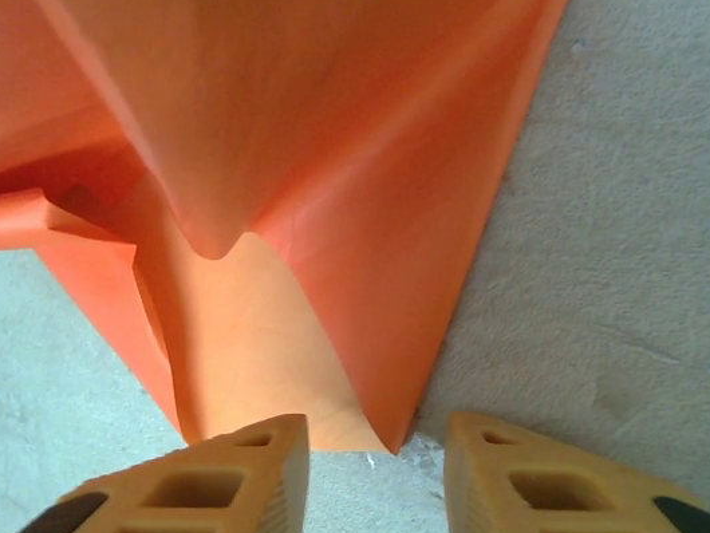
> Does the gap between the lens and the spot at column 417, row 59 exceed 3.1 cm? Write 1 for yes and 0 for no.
1
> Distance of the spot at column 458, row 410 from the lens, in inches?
3.6
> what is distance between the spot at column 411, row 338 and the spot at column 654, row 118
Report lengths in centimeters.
4.9
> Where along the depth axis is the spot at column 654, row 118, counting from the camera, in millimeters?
66
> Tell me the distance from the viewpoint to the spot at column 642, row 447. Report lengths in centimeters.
7.7
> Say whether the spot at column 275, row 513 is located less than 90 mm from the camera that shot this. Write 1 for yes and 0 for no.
1
